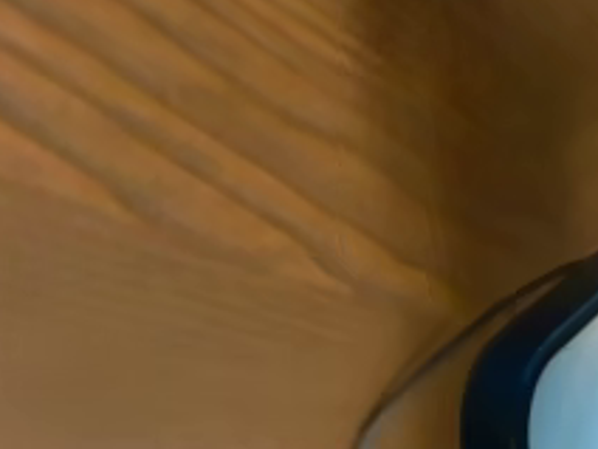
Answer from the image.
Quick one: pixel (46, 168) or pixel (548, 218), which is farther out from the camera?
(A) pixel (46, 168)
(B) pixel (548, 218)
B
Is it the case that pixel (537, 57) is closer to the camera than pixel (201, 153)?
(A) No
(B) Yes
A
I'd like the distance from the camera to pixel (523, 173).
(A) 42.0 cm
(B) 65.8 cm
A
